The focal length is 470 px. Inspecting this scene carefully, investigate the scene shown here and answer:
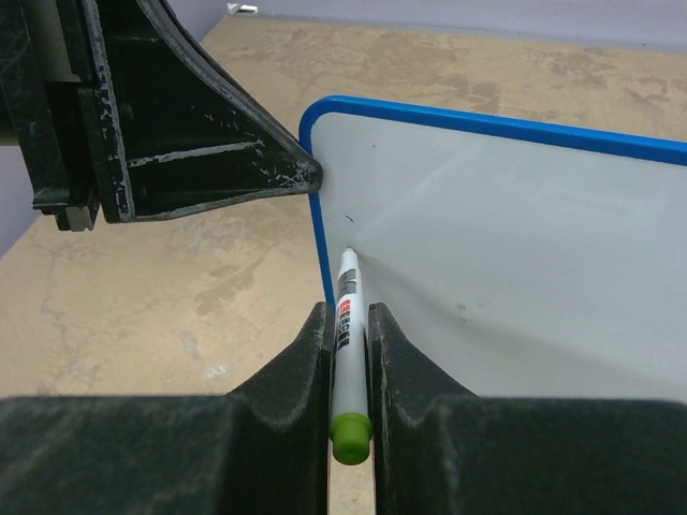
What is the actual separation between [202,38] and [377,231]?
622mm

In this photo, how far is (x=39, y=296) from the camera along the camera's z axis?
0.475 m

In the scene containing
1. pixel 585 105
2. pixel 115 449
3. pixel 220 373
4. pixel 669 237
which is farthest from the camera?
pixel 585 105

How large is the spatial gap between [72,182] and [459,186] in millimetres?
133

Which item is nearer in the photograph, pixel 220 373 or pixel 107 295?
pixel 220 373

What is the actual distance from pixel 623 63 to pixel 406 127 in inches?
15.83

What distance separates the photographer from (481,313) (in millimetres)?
211

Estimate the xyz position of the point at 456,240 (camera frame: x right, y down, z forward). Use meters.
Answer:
(0.047, -0.007, 0.193)

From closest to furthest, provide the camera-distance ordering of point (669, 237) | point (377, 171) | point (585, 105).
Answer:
point (669, 237), point (377, 171), point (585, 105)

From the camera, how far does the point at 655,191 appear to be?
14.3 centimetres

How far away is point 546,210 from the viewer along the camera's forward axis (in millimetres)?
165

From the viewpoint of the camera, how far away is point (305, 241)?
428mm

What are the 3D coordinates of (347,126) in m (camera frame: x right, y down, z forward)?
(0.002, -0.052, 0.187)

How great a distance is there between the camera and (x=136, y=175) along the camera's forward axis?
0.547 ft

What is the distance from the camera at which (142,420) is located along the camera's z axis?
37 millimetres

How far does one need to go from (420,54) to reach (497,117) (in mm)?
423

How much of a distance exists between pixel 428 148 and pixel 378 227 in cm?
4.9

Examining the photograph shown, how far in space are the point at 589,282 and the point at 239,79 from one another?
53.2cm

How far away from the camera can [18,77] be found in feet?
0.424

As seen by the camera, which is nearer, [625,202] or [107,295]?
[625,202]

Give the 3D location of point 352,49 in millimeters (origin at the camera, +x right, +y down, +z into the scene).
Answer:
(11, -254, 571)

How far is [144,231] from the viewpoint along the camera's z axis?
0.487 meters

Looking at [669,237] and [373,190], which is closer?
[669,237]
